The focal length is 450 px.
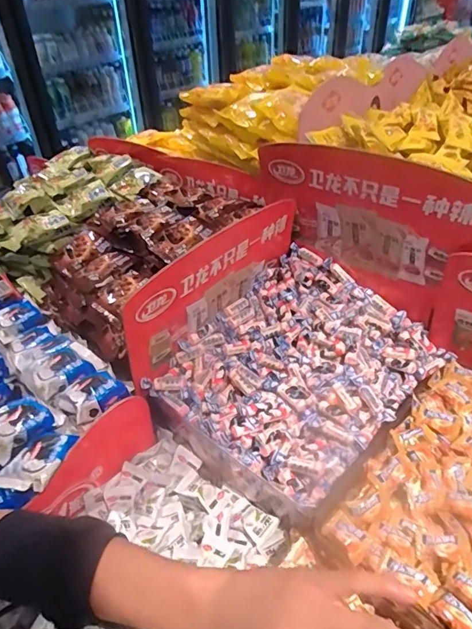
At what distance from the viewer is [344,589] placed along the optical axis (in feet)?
0.799

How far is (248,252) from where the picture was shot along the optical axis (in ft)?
1.870

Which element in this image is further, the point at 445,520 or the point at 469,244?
the point at 469,244

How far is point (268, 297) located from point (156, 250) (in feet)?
0.509

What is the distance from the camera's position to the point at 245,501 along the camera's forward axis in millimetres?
504

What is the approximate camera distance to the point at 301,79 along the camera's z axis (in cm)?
67.7

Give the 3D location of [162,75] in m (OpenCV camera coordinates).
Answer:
(-0.422, -1.351, 2.580)

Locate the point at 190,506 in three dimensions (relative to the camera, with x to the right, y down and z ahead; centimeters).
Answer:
(-5.4, 22.4, 51.4)

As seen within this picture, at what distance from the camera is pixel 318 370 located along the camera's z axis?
53.2 centimetres

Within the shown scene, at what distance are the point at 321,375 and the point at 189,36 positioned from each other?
2.522 m

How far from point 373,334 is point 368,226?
13.3 centimetres

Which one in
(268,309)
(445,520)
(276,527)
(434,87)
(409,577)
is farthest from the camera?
(434,87)

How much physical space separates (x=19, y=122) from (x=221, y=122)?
182.7 cm

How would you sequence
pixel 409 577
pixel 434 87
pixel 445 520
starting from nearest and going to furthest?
pixel 409 577, pixel 445 520, pixel 434 87

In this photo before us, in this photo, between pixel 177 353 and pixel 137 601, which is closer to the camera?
pixel 137 601

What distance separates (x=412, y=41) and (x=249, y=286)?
28.70 inches

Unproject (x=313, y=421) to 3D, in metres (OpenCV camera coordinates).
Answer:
(0.084, 0.118, 0.492)

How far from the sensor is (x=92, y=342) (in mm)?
573

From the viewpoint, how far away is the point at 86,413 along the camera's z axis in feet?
1.594

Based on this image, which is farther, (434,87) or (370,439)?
(434,87)

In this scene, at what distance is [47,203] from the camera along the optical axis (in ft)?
2.336

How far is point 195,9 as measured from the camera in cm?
247.8

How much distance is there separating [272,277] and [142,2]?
6.841 ft
